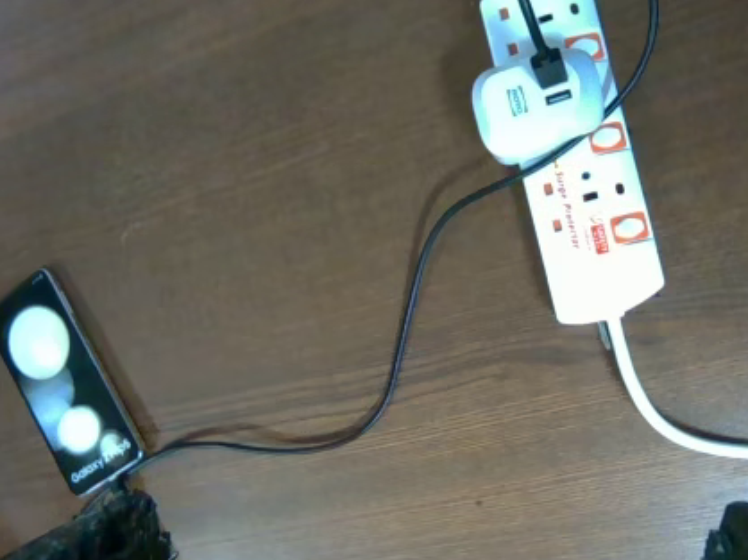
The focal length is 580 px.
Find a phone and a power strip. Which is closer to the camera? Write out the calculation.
Phone: at (43, 344), depth ≈ 43.9 cm
Power strip: at (584, 192), depth ≈ 33.9 cm
Compare the depths: 33.9 < 43.9
Answer: power strip
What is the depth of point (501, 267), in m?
0.376
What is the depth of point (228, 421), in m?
0.418
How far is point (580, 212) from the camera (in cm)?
34.0
